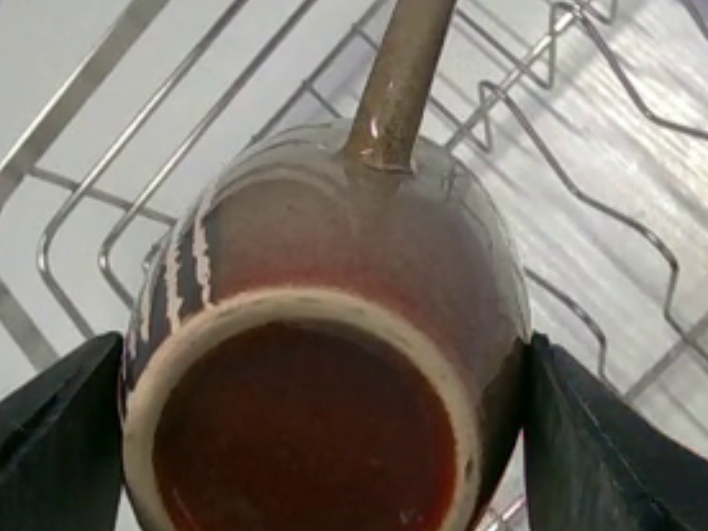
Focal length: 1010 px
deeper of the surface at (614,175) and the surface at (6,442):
the surface at (614,175)
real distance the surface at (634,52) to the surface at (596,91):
20 mm
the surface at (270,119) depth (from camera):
421 mm
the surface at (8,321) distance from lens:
334 mm
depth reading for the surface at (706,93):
360 mm
